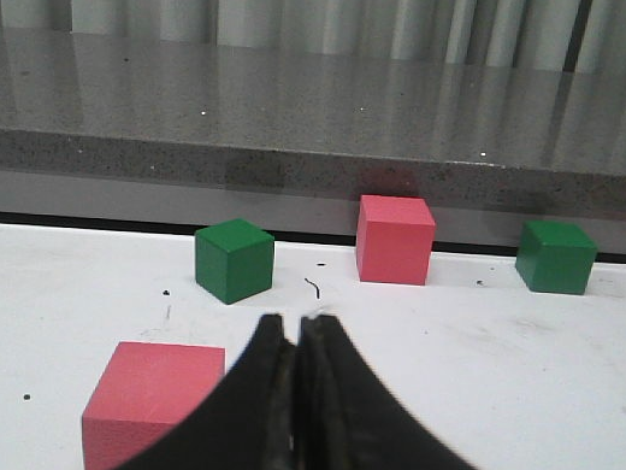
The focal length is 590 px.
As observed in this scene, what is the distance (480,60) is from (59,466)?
1059 mm

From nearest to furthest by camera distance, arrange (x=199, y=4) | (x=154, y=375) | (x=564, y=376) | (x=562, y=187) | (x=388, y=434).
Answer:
(x=388, y=434) < (x=154, y=375) < (x=564, y=376) < (x=562, y=187) < (x=199, y=4)

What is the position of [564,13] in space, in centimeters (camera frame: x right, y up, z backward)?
(46.3, 40.8, -109.7)

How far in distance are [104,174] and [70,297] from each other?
144mm

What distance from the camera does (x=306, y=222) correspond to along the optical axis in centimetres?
58.9

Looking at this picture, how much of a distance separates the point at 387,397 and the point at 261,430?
0.022 meters

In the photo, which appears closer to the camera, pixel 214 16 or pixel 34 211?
pixel 34 211

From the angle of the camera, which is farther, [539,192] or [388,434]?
[539,192]

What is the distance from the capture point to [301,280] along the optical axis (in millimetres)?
524

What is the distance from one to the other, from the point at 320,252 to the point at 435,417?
23.0 centimetres

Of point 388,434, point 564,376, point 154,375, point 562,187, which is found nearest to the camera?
point 388,434

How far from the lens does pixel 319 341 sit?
108 millimetres

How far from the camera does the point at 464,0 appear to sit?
1.087 meters

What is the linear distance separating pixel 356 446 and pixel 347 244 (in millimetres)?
527

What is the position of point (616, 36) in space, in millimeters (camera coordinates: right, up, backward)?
(581, 379, -1139)

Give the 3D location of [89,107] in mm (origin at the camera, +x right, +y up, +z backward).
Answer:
(-239, 136, -629)

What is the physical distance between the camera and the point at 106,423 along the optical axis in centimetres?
27.7

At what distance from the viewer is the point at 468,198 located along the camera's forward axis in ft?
1.882

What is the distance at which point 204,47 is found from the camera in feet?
3.475

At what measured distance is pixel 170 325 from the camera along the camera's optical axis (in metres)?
0.446

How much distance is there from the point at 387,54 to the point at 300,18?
7.10 inches

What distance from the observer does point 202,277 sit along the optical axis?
0.494 metres

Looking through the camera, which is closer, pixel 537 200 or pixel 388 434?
pixel 388 434
